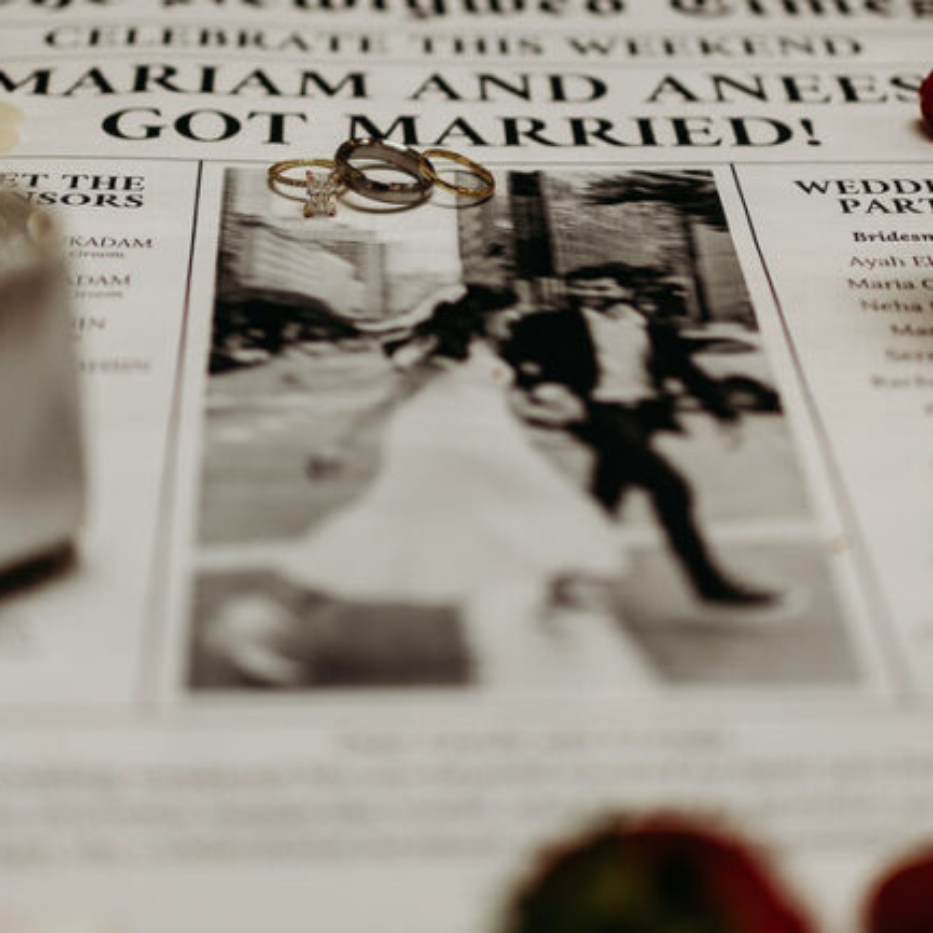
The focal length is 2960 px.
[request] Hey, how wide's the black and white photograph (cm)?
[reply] To grasp the black and white photograph, the gripper must open about 10.7 centimetres.
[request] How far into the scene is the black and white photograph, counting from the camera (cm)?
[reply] Seen from the camera, the black and white photograph lies at a depth of 61.4 centimetres.
